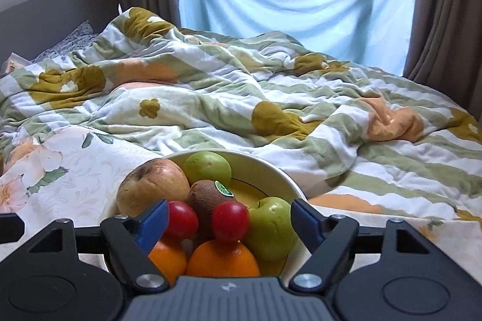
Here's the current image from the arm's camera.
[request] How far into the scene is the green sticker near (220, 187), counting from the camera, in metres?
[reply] 0.224 metres
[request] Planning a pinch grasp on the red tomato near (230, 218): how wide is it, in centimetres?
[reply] 2.7 centimetres
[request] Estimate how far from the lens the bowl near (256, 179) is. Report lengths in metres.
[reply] 0.281 metres
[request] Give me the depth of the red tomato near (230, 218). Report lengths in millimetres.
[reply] 186 millimetres
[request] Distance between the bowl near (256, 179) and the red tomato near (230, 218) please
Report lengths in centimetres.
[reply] 10.0 centimetres
